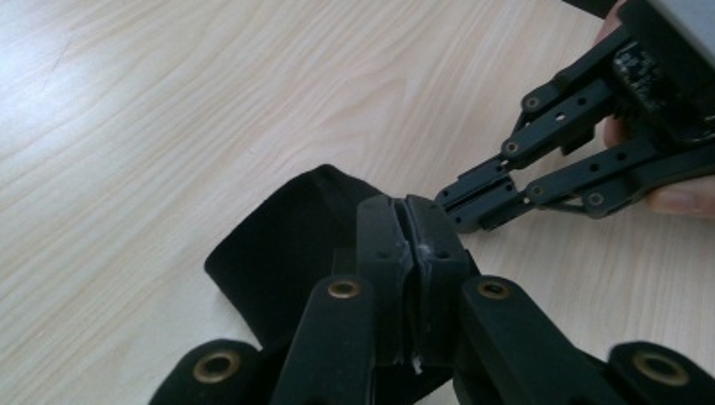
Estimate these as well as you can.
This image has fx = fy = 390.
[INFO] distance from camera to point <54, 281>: 6.4 inches.
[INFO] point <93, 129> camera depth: 8.0 inches.
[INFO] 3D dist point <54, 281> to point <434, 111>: 8.5 inches.
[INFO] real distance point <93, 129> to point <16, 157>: 1.4 inches.
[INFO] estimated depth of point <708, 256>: 8.8 inches.
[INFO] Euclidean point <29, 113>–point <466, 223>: 9.1 inches.
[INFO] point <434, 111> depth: 9.8 inches.
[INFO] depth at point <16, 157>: 7.4 inches.
